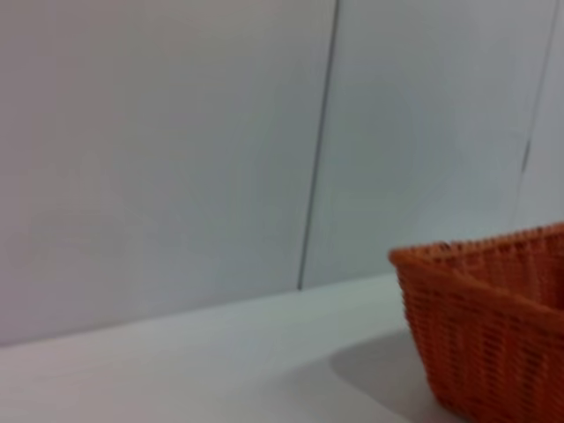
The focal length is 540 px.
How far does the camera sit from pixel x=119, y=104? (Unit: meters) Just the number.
0.394

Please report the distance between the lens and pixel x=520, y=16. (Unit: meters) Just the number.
0.641

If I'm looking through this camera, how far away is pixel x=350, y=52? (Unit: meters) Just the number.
0.511

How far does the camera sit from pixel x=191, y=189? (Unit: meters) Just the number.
0.452

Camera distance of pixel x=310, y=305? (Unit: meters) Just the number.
0.543

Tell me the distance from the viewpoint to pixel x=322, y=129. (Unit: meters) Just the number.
0.519

